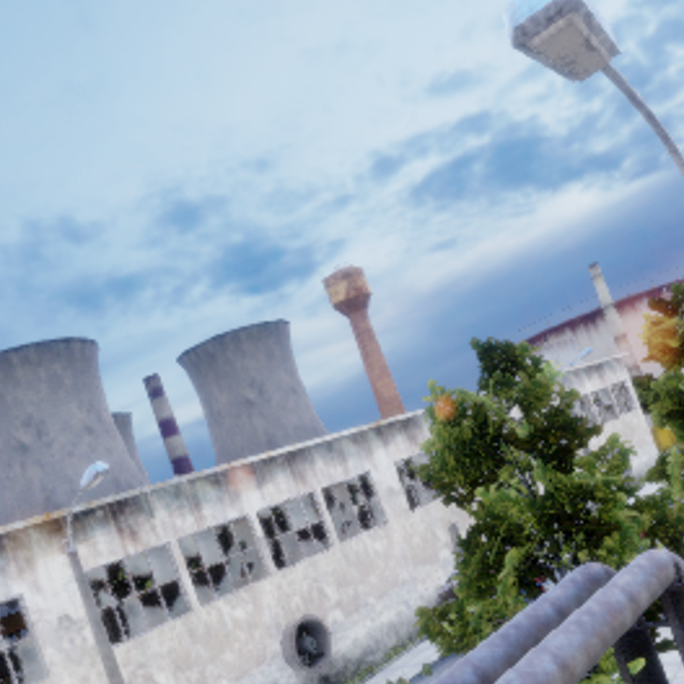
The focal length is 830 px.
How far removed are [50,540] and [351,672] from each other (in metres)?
13.9

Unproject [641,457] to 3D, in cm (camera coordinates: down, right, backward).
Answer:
(944, 2343, -6369)

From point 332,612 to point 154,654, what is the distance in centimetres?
892

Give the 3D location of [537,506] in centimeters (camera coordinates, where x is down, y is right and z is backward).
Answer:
(280, 324, -1340)

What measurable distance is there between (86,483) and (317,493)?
643 inches

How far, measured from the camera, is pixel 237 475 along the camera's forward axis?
32345mm

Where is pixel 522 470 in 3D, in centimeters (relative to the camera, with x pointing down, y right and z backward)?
(243, 329, -1484)

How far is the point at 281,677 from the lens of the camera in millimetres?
29985

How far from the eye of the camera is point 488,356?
14.4 m

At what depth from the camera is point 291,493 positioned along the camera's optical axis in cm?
3416

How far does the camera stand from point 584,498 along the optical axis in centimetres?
1432

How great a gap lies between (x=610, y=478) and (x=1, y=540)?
18.9 meters

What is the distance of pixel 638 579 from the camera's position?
34.9 feet

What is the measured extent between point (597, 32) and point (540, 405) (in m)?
9.05

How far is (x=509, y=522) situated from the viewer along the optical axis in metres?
13.6

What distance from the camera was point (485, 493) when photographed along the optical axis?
14063mm

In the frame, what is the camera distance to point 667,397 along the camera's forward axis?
2532cm
